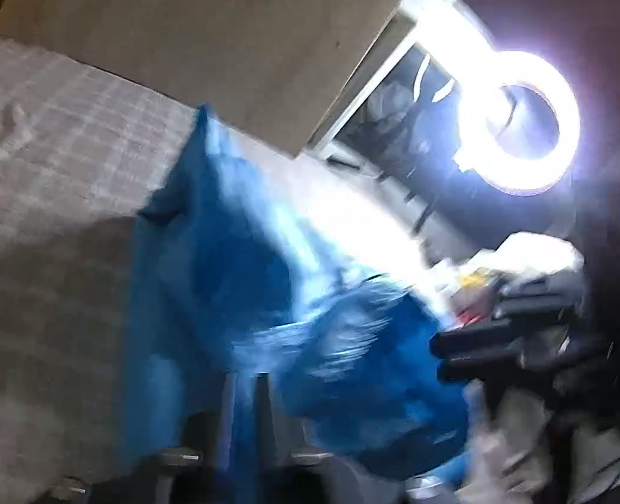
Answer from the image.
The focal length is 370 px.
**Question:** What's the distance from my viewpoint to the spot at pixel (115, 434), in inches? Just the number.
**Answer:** 5.9

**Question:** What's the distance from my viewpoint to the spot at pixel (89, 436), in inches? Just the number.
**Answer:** 5.5

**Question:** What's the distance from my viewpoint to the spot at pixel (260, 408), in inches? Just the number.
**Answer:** 3.8

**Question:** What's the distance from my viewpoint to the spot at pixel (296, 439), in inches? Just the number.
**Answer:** 3.2

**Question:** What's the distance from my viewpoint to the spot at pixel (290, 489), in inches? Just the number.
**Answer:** 2.7

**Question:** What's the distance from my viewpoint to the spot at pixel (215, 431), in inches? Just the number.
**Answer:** 3.3

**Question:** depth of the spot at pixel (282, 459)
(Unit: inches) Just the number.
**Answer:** 2.9

